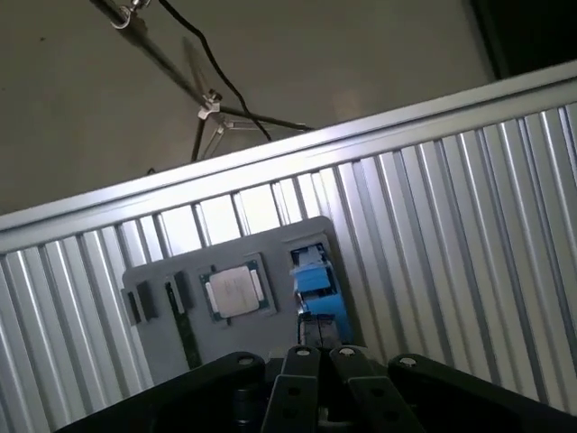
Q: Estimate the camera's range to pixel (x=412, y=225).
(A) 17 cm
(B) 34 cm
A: (B)
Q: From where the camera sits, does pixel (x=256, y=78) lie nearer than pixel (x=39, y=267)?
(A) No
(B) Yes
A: (A)
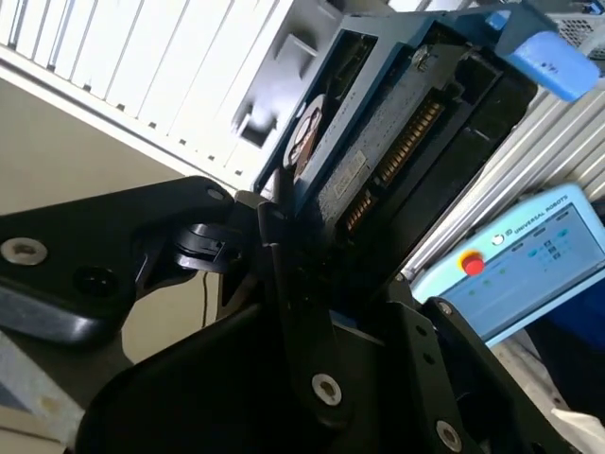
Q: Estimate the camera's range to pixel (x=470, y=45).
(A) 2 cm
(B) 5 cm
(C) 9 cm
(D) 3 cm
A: (C)
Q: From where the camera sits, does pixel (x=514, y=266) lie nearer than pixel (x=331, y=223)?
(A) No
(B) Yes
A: (A)
